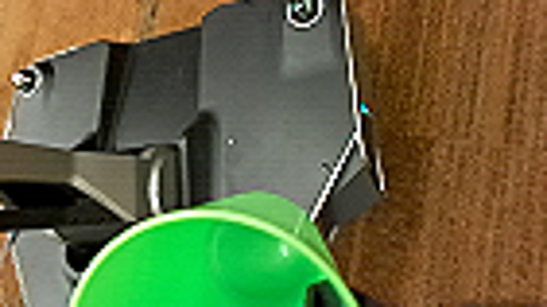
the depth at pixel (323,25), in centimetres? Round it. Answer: 47 cm.
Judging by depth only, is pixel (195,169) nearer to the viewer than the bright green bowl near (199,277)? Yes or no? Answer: No.
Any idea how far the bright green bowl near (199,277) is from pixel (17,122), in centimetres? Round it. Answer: 64 cm.
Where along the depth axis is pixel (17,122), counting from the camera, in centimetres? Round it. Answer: 64 cm.
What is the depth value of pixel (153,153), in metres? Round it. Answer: 0.47 m.
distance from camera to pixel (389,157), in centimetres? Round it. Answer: 68 cm.
